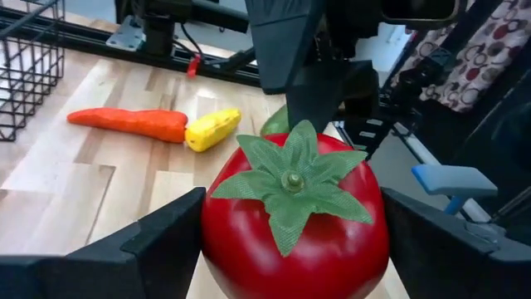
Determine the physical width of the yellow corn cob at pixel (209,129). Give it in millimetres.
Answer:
Approx. 39 mm
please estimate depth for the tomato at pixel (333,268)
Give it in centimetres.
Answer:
Approx. 7.5 cm
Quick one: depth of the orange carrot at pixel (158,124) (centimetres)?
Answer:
Approx. 34.5 cm
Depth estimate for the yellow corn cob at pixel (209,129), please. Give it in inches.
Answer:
Approx. 14.1 in
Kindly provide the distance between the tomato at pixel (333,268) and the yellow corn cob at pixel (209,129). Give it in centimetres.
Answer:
Approx. 30.5 cm
